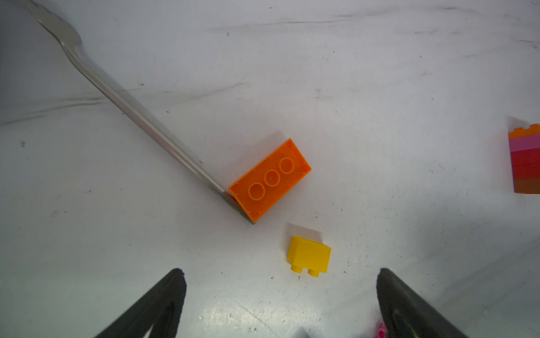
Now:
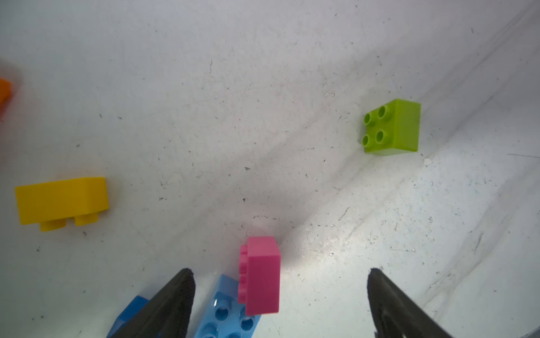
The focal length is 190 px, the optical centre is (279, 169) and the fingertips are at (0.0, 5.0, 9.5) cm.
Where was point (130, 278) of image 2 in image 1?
[311, 323]
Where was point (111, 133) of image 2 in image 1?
[334, 217]
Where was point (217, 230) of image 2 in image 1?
[366, 309]
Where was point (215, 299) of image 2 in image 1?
out of view
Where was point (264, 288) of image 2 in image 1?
out of view
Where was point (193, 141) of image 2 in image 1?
[371, 241]
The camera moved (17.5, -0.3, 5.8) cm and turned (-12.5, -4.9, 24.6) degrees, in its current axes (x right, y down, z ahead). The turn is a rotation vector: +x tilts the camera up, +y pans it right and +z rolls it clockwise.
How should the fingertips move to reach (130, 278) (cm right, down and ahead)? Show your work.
Match in image 1: (311, 323)
Lens distortion: small
Corrected for the turn = (311, 323) rotated by (12.5, 4.9, -24.6) degrees = (370, 242)
Disparity in x = 370 - 130 = 240 px
Pixels from centre = 370 - 279 = 91 px
Depth = (focal length * move right - pixels from centre * move ahead) / disparity = (190 * 17.5 - 91 * 5.8) / 240 = (3325 - 527.8) / 240 = 2797.2 / 240 = 11.7 cm
Right of the camera ≈ -9.2 cm
Down from the camera ≈ 6.3 cm
Offset = (right, down, depth) - fingertips = (-9.2, 6.3, 11.7) - (0.0, 5.0, 9.5) = (-9.2, 1.3, 2.2) cm
Would the fingertips close on that exact spot? no
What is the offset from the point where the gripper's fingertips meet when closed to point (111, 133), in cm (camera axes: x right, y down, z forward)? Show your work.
Match in image 1: (334, 217)
Lens distortion: small
Corrected for the turn = (334, 217) rotated by (12.5, 4.9, -24.6) degrees = (357, 146)
Disparity in x = 357 - 111 = 246 px
Pixels from centre = 357 - 279 = 78 px
Depth = (focal length * move right - pixels from centre * move ahead) / disparity = (190 * 17.5 - 78 * 5.8) / 246 = (3325 - 452.4) / 246 = 2872.6 / 246 = 11.7 cm
Right of the camera = (x - centre x) * depth / focal length = (111 - 279) * 11.7 / 190 = -10.3 cm
Down from the camera = (y - centre y) * depth / focal length = (133 - 169) * 11.7 / 190 = -2.2 cm
Offset = (right, down, depth) - fingertips = (-10.3, -2.2, 11.7) - (0.0, 5.0, 9.5) = (-10.3, -7.2, 2.2) cm
Would the fingertips close on that exact spot? no
